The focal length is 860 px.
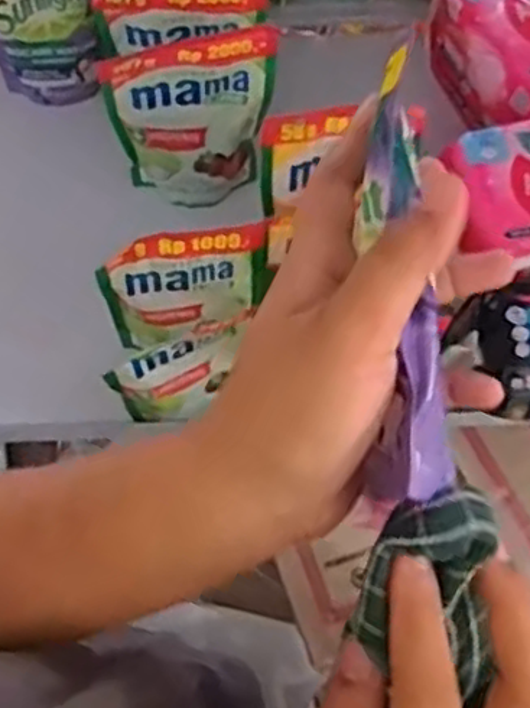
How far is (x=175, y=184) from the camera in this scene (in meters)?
0.55

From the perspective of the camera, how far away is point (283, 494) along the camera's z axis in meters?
0.26

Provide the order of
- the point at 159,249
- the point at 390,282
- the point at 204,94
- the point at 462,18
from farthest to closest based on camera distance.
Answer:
the point at 462,18 → the point at 204,94 → the point at 159,249 → the point at 390,282

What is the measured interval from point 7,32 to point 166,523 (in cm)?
39.2

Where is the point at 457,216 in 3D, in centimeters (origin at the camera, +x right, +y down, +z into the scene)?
(5.5, -4.0, 25.1)

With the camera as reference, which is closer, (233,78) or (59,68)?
(233,78)

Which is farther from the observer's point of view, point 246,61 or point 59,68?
point 59,68

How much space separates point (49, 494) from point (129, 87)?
0.882 ft

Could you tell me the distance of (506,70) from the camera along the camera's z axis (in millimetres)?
526

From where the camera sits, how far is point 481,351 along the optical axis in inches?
18.02

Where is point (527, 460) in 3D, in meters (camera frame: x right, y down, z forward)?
(0.242, 0.098, 0.807)

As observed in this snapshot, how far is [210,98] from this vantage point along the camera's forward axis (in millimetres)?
493

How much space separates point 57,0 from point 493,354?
1.092ft

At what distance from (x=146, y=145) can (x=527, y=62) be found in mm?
233

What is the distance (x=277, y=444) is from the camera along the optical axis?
250 mm

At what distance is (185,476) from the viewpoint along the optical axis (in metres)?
0.26

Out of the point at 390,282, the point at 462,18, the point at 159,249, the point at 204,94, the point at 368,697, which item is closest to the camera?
the point at 390,282

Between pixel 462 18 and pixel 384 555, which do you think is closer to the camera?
pixel 384 555

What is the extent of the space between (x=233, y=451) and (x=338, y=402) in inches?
1.40

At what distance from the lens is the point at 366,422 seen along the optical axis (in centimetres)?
25.3

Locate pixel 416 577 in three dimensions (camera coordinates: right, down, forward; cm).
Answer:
(4.6, 6.8, 26.7)

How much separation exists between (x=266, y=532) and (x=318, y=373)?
6.1cm

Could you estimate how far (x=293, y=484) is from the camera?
0.26m
